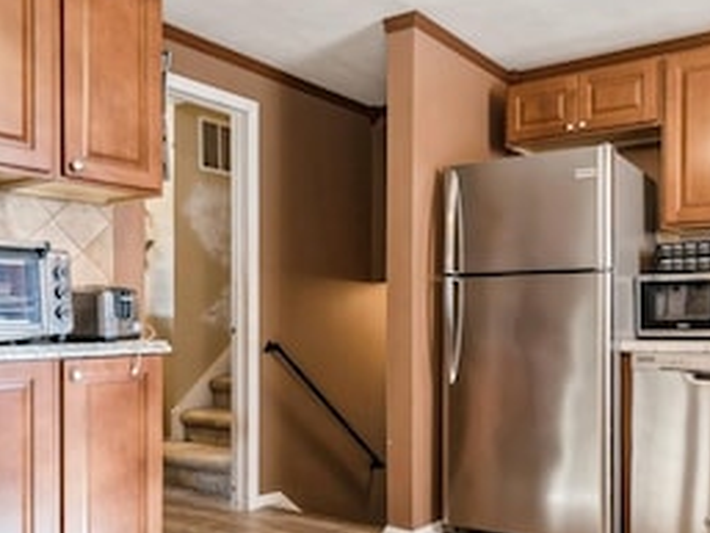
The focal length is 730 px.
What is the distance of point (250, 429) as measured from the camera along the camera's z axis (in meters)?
3.90

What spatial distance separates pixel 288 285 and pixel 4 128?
208cm

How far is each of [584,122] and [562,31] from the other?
0.43 meters

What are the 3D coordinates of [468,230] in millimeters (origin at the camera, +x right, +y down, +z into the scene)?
(535, -150, 3337)

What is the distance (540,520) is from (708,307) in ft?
3.80

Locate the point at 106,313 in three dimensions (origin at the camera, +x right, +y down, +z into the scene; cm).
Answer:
(-82, 17, 253)

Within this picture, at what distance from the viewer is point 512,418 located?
316 cm

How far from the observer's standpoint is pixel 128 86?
2.69 metres

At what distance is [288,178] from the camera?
4286 millimetres

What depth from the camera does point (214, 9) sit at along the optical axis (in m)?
3.47

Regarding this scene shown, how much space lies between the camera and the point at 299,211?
14.3ft

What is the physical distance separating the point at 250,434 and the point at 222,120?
7.72 ft

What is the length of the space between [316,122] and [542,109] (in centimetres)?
142

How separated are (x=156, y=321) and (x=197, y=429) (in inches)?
33.6

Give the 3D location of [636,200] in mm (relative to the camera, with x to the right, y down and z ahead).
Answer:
(1291, -289, 3249)

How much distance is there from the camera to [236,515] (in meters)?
3.75

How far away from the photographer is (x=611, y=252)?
9.80ft

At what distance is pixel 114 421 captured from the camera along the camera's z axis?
2.43 metres
